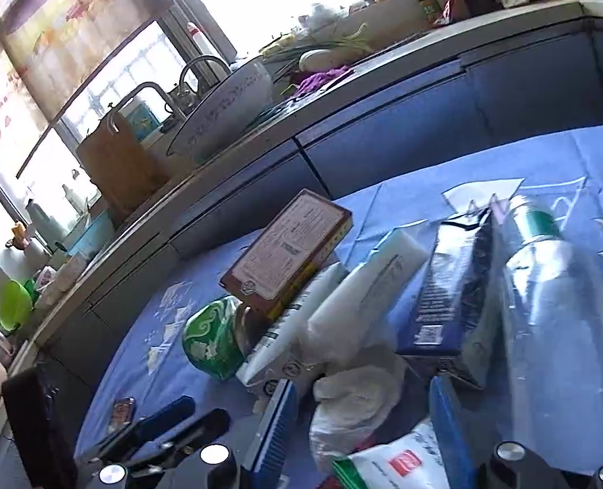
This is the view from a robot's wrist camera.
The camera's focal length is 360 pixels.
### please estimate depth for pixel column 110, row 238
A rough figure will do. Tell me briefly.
124 centimetres or so.

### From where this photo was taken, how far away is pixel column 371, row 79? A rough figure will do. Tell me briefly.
Maybe 64 centimetres.

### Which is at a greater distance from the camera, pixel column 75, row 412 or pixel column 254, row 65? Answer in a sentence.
Pixel column 75, row 412 is deeper.

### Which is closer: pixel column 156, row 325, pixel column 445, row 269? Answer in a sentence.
Pixel column 445, row 269 is in front.

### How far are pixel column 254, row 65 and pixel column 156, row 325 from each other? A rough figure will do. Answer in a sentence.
My estimate is 62 centimetres.

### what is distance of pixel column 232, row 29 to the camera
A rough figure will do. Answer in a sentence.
It's roughly 116 centimetres from the lens.

